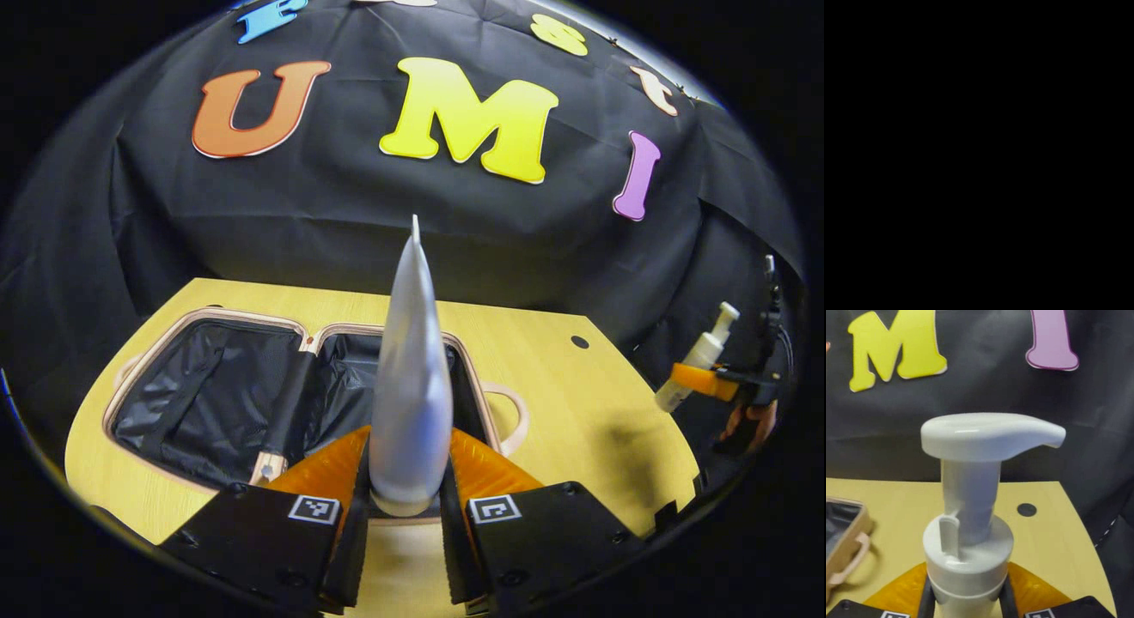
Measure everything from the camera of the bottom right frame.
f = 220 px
<question>Which is more close to camera, the spot at pixel (1077,351) or the white pump bottle located at (968,516)?</question>
<answer>The white pump bottle located at (968,516)</answer>
<question>What's the spatial distance between the white pump bottle located at (968,516) and the spot at pixel (1039,610)? (in cm)</question>
<answer>About 6.6 cm</answer>
<question>The spot at pixel (961,612) is how far from the camera? (in cm)</question>
<answer>About 10.5 cm</answer>
<question>Could you estimate how far the spot at pixel (967,504) is from the camera? (in cm)</question>
<answer>About 7.9 cm</answer>
<question>Which is nearer to the camera, would you say: the spot at pixel (1078,576) or the spot at pixel (1039,610)?</question>
<answer>The spot at pixel (1039,610)</answer>
<question>If I'm looking through this camera, how far away is the spot at pixel (1031,404)? (in cm)</question>
<answer>About 53.7 cm</answer>
